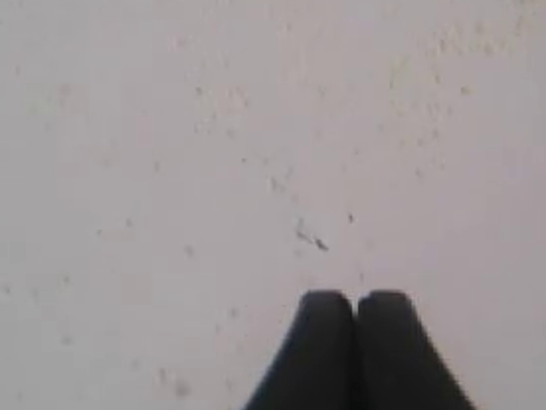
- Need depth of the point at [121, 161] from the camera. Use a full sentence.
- The distance between the lens and the point at [121, 161] is 37.5 centimeters.
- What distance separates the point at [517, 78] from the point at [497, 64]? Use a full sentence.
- Taking depth into account, the point at [517, 78] and the point at [497, 64] are 1.2 centimeters apart.
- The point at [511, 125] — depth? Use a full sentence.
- The camera sees the point at [511, 125] at a depth of 36.9 centimeters.
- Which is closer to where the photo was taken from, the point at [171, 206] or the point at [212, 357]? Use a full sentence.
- Of the point at [171, 206] and the point at [212, 357], the camera is closer to the point at [212, 357].
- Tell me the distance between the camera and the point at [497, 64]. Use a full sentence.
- Along the camera's viewing axis, the point at [497, 64] is 39.6 centimeters out.
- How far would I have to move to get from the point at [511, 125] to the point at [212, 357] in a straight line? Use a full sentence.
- As the crow flies, the point at [511, 125] to the point at [212, 357] is 14.8 centimeters.
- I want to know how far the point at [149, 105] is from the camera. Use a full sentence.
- The picture puts the point at [149, 105] at a depth of 39.8 centimeters.
